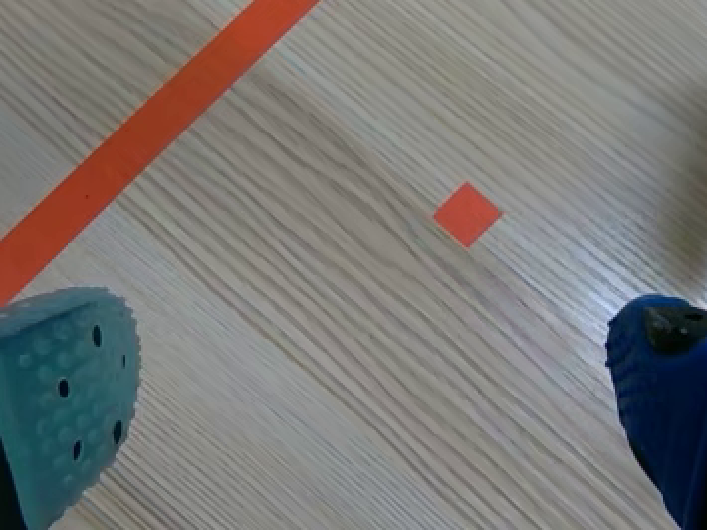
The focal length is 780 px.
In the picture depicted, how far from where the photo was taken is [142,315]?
0.305m

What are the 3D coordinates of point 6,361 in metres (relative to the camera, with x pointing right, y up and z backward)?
(-0.042, -0.012, -0.099)

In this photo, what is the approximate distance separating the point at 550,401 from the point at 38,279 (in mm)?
200

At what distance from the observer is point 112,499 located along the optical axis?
28.7cm

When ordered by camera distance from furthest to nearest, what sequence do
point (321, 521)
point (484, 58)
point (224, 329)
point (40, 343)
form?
point (484, 58)
point (224, 329)
point (321, 521)
point (40, 343)

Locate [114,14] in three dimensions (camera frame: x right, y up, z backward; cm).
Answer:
(-9.8, 10.3, -34.0)

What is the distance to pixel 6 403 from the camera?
0.325 ft

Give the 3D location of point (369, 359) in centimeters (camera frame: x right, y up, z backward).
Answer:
(0.6, -3.6, -29.6)

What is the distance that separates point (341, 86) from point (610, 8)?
12.2 cm

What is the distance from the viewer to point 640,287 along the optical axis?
298 millimetres

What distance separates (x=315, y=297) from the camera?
0.304 meters

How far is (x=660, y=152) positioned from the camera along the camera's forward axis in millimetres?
313

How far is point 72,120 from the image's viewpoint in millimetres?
328

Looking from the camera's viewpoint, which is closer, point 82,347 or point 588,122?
point 82,347

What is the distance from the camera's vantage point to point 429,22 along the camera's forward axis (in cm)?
33.4

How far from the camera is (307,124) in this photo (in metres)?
0.323

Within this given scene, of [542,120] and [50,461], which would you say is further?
[542,120]

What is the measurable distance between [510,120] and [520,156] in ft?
0.053

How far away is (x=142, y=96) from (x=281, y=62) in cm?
5.8

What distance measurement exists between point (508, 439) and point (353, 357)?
6.6 centimetres

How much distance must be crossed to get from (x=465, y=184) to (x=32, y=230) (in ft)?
0.554

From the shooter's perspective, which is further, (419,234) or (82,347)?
(419,234)

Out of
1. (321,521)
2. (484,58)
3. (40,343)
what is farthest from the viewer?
(484,58)
